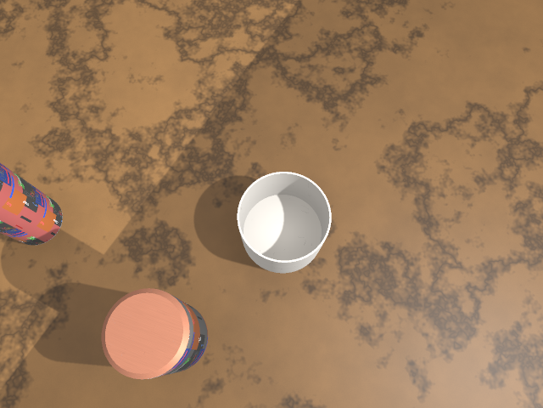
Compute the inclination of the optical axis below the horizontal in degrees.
73°

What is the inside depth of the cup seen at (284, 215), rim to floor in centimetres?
6.1 cm

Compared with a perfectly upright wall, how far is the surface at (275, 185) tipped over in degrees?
1°

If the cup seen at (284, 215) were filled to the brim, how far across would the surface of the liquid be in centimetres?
8.4 cm

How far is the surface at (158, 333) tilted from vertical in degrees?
90°

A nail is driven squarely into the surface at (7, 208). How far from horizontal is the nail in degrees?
0°

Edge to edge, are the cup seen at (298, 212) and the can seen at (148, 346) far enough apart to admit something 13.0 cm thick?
no

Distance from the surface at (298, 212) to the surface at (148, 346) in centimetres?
21.6 cm

